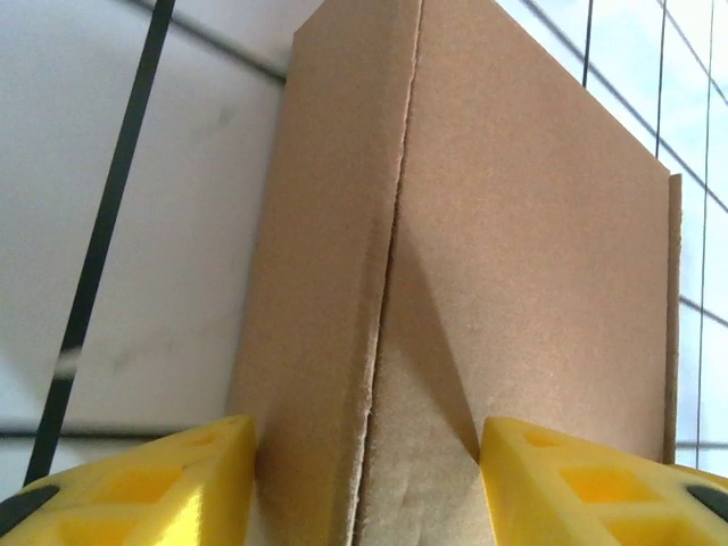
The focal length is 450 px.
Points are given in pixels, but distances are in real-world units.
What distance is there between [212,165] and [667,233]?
0.170 meters

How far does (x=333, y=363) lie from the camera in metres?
0.080

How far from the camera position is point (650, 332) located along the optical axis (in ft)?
0.519

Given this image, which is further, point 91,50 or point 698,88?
point 698,88

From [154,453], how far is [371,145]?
0.067m

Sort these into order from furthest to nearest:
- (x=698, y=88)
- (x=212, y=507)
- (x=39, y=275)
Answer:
(x=698, y=88) > (x=39, y=275) > (x=212, y=507)

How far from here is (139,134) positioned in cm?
10.5

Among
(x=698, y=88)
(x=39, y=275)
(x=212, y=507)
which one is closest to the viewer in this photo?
(x=212, y=507)

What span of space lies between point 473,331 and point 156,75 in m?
0.096

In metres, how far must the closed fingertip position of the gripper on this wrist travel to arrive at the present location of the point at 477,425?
0.023

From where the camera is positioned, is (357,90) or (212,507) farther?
(357,90)

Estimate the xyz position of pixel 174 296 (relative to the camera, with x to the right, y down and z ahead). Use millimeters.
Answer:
(-45, 5, 109)

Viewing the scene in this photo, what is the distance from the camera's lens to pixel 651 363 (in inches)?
6.18

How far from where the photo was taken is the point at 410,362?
0.272ft

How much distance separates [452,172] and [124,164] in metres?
0.074

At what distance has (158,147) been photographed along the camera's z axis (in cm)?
10.8

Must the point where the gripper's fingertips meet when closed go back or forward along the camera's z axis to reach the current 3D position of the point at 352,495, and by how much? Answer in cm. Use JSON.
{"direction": "back", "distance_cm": 2.2}

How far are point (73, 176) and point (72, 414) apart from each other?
51 mm

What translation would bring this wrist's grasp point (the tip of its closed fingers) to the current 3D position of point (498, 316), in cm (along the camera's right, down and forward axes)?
(3.0, -2.5, 0.8)

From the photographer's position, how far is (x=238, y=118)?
120 mm

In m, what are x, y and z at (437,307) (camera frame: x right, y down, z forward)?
(0.015, 0.006, 0.089)

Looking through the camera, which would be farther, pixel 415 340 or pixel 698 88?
pixel 698 88

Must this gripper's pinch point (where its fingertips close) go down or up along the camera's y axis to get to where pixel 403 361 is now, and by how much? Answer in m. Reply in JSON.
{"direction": "up", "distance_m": 0.019}

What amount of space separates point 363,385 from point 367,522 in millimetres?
22

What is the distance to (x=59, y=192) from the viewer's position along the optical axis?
95 millimetres

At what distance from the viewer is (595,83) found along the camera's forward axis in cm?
24.8

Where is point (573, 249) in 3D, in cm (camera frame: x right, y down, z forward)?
(6.0, -0.7, 12.7)
